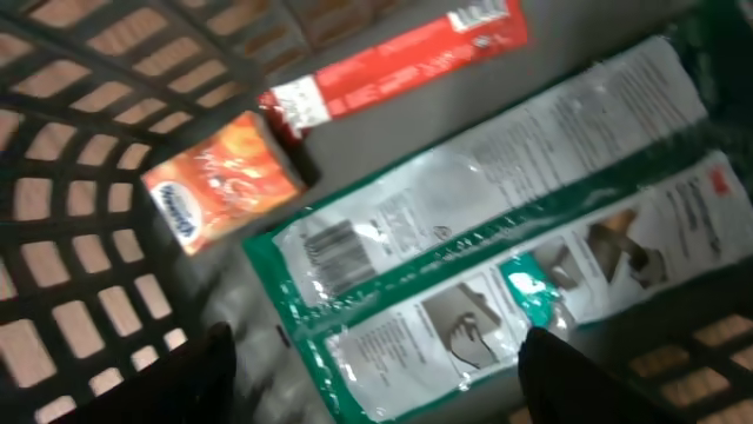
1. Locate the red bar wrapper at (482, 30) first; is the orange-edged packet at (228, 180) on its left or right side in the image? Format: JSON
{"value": "left"}
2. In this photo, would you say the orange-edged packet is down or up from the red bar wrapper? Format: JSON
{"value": "down"}
